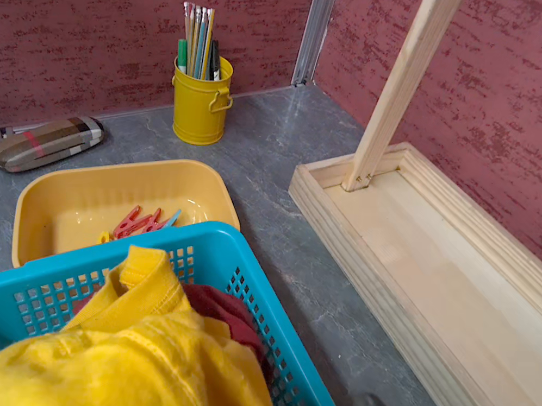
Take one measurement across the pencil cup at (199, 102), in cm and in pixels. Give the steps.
Real size ~ 9.6 cm
Edges: (174, 103), (233, 101)
Size in the image = sqrt((233 - 174)**2 + (103 - 101)**2) = 59 px
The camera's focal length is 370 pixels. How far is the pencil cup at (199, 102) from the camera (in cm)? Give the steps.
Distance from the camera = focal length * real size / size in the image = 370 * 9.6 / 59 = 60.2 cm
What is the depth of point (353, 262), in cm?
47.6
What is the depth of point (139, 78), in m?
0.721
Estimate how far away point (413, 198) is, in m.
0.616
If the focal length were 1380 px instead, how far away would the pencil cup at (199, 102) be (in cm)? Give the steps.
Distance from the camera = focal length * real size / size in the image = 1380 * 9.6 / 59 = 224.5 cm
